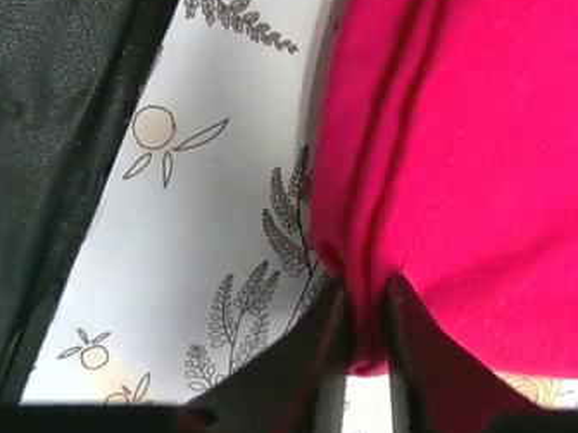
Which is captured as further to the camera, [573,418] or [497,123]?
[497,123]

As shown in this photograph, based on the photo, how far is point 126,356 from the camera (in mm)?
151

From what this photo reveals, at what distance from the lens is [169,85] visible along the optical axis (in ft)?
0.426

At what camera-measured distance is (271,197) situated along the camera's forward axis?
0.466 feet

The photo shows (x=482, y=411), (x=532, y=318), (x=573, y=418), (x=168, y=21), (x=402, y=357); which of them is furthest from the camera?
(x=532, y=318)

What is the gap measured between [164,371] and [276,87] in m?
0.068

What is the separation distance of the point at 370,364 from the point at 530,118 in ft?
0.209

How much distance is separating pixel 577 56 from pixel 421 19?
0.036m

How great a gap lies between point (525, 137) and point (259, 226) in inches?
2.35

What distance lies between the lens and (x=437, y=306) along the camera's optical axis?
15.0cm

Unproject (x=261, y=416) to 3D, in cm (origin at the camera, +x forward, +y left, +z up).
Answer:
(7.6, 0.3, -2.2)

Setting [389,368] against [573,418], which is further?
[389,368]

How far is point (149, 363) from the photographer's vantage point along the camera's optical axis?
0.153 meters

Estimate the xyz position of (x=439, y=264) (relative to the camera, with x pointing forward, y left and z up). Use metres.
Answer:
(0.147, -0.033, -0.011)

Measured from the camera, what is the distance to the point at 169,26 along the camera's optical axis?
0.412ft

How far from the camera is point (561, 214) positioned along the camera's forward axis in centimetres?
14.8

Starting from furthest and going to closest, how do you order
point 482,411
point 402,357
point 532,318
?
point 532,318 → point 402,357 → point 482,411

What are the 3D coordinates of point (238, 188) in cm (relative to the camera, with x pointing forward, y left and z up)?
(14.0, 1.0, 0.6)

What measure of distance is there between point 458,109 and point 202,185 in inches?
2.11

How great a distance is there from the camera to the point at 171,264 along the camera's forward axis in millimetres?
144

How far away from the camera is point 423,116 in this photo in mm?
132

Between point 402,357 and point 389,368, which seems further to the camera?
point 389,368
